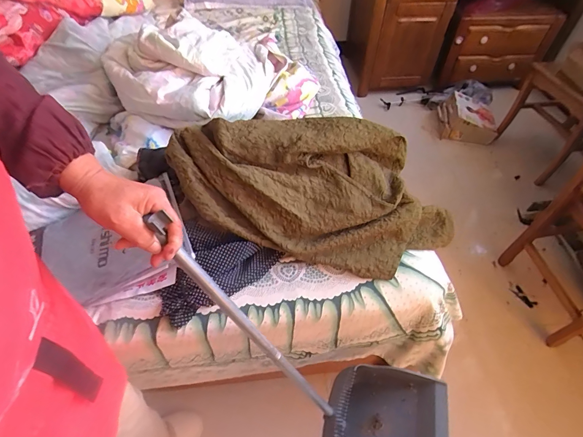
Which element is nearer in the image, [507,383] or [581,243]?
[581,243]

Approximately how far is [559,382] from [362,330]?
1059 mm

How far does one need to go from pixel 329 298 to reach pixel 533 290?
3.255 ft

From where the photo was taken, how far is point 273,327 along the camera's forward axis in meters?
0.658

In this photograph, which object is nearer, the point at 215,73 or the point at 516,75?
the point at 215,73

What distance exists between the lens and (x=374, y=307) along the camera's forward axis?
67.5cm

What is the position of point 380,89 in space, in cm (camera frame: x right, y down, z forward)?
(57.2, -82.7, 215.3)

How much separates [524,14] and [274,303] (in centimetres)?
164.2

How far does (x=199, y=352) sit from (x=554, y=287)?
1.260 meters

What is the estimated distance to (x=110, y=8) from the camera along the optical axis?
129.7 centimetres

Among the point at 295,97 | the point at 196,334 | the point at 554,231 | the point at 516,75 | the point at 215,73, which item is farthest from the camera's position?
the point at 516,75

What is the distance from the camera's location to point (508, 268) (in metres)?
1.331

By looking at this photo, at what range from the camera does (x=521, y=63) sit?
1.741 metres

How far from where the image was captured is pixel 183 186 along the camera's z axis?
2.320 ft

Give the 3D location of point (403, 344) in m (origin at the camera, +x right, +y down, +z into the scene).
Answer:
(0.264, 0.297, 0.787)

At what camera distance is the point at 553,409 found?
1.303 metres

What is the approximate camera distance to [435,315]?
2.314ft

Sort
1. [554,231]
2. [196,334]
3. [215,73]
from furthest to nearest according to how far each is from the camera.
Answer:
[554,231], [215,73], [196,334]

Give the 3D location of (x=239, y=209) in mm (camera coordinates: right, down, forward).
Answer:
(-110, -20, 707)

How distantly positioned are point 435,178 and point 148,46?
57.20 inches

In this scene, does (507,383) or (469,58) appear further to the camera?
(469,58)

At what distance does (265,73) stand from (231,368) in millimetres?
844

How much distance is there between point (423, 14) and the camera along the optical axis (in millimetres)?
1841
